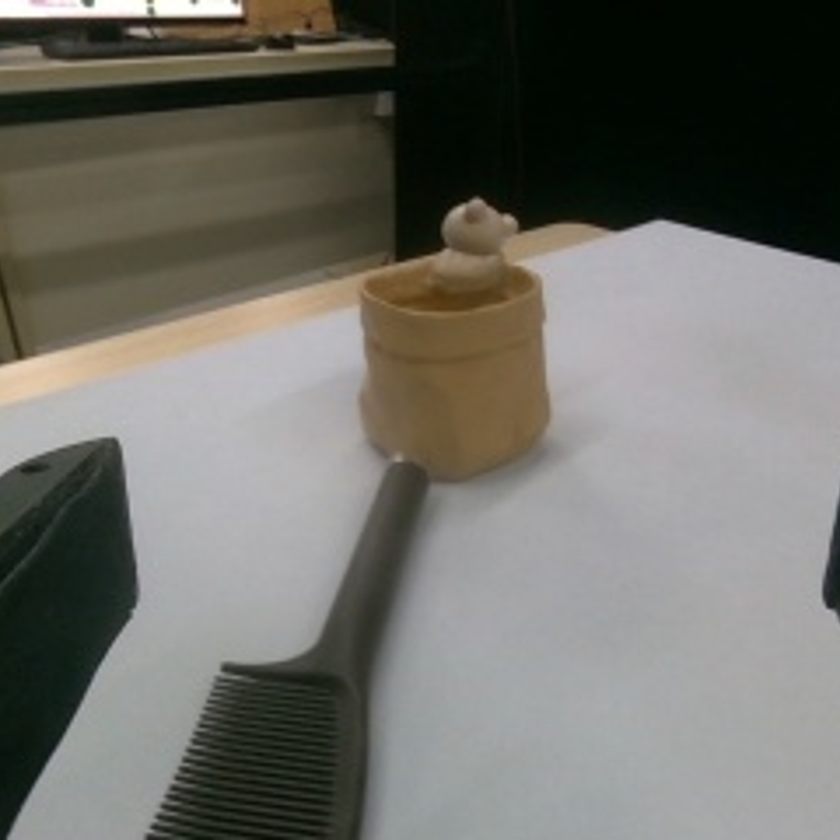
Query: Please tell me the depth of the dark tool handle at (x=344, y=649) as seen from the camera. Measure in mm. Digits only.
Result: 225
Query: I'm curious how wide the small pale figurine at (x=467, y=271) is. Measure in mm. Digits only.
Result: 26
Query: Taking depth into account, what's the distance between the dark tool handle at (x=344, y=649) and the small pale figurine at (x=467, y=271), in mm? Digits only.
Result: 174
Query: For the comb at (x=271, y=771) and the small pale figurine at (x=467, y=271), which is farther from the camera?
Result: small pale figurine
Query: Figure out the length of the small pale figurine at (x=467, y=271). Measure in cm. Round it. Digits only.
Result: 4
